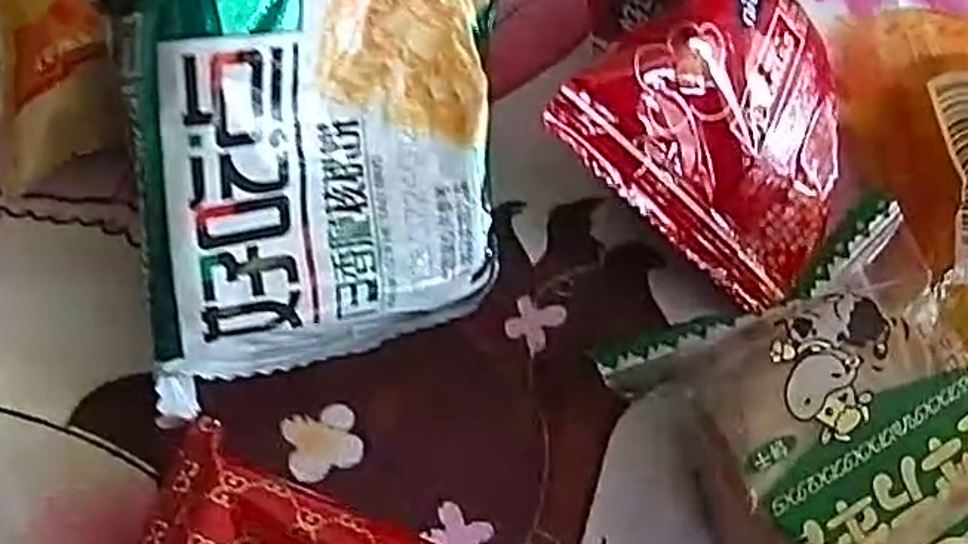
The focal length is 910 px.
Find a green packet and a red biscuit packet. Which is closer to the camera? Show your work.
Green packet: at (301, 71), depth ≈ 12.0 cm
Red biscuit packet: at (706, 111), depth ≈ 14.2 cm
Depths: 12.0 < 14.2
Closer: green packet
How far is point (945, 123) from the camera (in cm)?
15.5
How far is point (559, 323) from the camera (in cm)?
15.7
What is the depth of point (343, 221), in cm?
12.9
